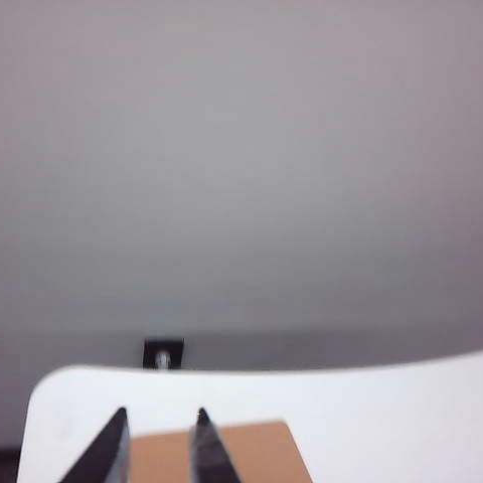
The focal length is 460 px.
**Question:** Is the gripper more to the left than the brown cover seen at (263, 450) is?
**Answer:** yes

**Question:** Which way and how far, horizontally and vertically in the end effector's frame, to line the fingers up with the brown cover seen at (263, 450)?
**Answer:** right 6.8 centimetres, then down 35.0 centimetres

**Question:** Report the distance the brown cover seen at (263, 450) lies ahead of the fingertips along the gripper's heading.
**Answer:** ~25.6 centimetres

